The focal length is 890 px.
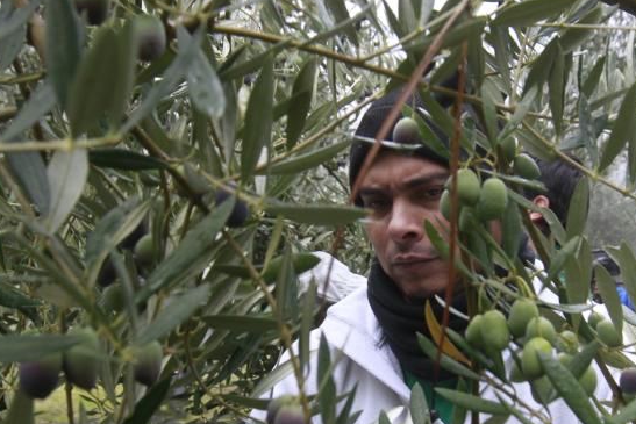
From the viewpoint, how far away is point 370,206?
3.89 feet

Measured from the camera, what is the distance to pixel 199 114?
592 millimetres

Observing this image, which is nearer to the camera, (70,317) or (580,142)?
(580,142)

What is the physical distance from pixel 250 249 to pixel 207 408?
0.23m

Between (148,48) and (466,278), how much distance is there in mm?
304

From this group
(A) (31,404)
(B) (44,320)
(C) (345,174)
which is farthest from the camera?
(C) (345,174)

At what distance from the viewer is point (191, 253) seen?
0.46 meters

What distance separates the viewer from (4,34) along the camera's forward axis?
0.42m

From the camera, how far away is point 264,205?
1.73 ft

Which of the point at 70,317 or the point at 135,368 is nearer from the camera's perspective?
the point at 135,368

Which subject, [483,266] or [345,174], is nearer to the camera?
[483,266]

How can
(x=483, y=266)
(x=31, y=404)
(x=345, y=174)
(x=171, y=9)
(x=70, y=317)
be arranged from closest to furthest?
(x=31, y=404)
(x=171, y=9)
(x=483, y=266)
(x=70, y=317)
(x=345, y=174)

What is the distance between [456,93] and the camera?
0.59 m

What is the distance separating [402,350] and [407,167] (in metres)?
0.40

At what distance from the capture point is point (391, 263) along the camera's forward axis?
1165 millimetres

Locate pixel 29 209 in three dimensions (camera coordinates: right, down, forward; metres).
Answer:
(-0.15, 0.00, 0.48)

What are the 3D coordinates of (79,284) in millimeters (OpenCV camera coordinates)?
(-121, 37, 460)

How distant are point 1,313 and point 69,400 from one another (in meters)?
0.79

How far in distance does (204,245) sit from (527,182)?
28 centimetres

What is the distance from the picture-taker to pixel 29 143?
14.5 inches

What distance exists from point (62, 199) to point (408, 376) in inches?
41.3

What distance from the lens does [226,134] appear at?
53cm

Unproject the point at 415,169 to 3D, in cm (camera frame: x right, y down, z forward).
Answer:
(12, -5, 105)
